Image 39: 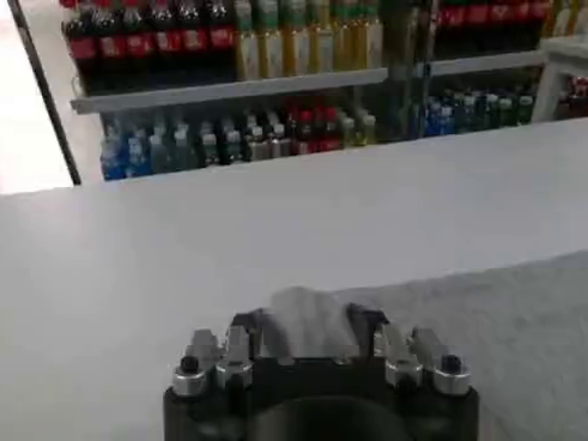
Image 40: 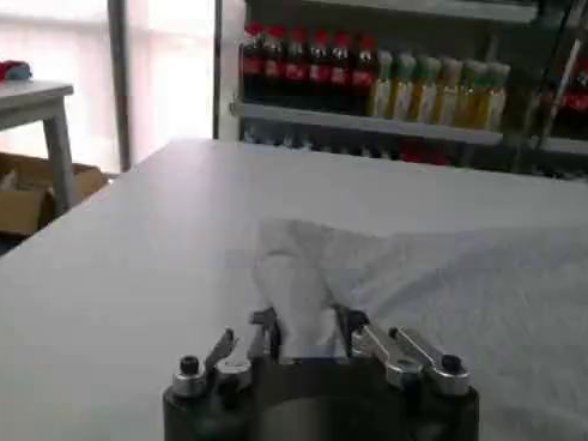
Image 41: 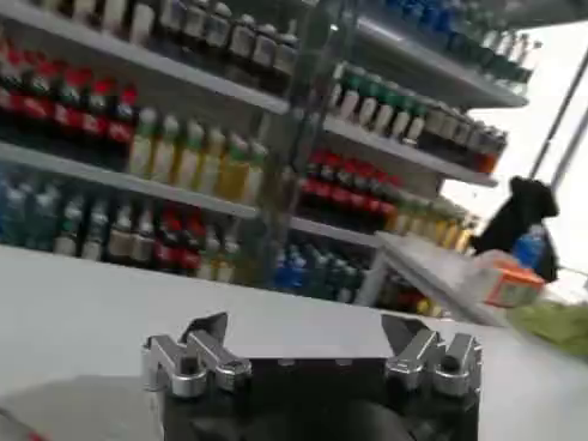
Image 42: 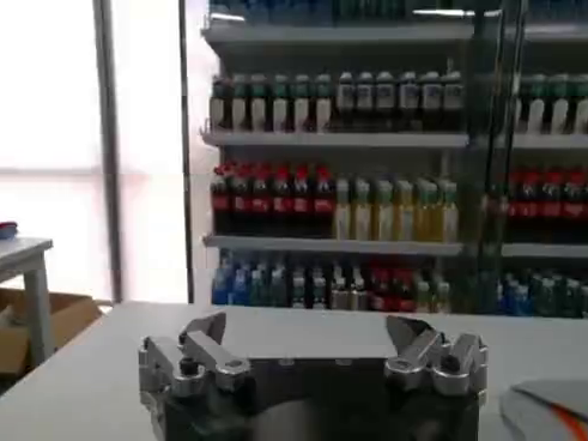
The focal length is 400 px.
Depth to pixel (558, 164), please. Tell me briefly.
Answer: 162.2 cm or so.
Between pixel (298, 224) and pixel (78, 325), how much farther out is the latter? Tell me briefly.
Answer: My estimate is 50.5 cm.
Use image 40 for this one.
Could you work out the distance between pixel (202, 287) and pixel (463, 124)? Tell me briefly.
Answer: About 127.4 cm apart.
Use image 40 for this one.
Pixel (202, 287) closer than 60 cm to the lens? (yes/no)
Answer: yes
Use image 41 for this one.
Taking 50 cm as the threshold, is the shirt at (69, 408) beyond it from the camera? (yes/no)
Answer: no
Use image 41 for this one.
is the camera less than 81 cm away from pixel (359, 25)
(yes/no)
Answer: no
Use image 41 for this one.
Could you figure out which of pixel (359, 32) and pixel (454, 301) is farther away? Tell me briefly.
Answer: Pixel (359, 32) is further.
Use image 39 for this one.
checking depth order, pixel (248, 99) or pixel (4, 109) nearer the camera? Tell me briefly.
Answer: Pixel (248, 99) is closest.
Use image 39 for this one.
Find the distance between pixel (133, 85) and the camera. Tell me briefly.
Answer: 104.8 cm or so.
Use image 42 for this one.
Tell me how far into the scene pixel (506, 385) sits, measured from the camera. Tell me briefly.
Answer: 43.7 cm from the camera.
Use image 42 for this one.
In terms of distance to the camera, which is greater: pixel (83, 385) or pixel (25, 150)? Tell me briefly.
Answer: Pixel (25, 150) is the farther one.
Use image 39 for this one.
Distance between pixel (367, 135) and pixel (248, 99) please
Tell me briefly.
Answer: Estimated: 39.3 cm.
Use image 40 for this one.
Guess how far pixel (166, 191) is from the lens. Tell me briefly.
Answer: That's 39.2 cm.
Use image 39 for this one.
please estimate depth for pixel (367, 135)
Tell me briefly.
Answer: 127.6 cm, roughly.
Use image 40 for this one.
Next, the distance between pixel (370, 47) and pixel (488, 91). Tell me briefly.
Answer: 39.6 cm or so.
